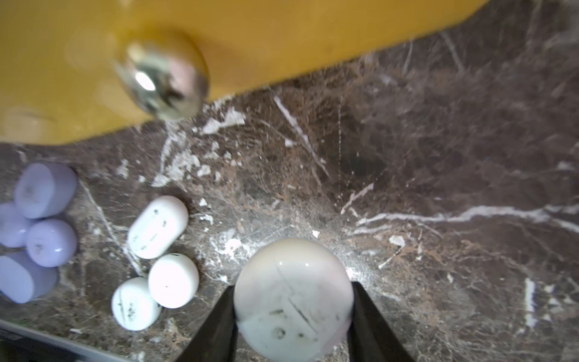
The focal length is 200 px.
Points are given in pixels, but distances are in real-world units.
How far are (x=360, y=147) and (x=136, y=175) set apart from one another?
234 millimetres

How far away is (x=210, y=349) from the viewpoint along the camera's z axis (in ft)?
0.207

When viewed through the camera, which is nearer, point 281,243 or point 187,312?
point 281,243

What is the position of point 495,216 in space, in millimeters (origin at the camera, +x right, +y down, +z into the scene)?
(177, 27, 172)

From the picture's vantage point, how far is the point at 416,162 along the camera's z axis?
0.178m

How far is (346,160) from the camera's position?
0.186 meters

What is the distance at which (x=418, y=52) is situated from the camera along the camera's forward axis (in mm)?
173

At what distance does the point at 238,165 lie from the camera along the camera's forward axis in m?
0.202

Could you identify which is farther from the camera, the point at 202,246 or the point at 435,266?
the point at 202,246

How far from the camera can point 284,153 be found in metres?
0.195

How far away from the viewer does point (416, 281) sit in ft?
0.603

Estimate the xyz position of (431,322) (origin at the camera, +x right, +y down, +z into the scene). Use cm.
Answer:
(13.1, 11.9, 18.4)

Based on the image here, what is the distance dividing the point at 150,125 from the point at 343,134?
198mm

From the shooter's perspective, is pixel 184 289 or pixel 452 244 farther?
pixel 184 289

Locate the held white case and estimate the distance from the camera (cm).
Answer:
(291, 313), 7.1 cm

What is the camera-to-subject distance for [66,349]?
9.67 inches

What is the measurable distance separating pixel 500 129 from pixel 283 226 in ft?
0.656

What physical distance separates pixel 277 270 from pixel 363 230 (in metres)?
0.138
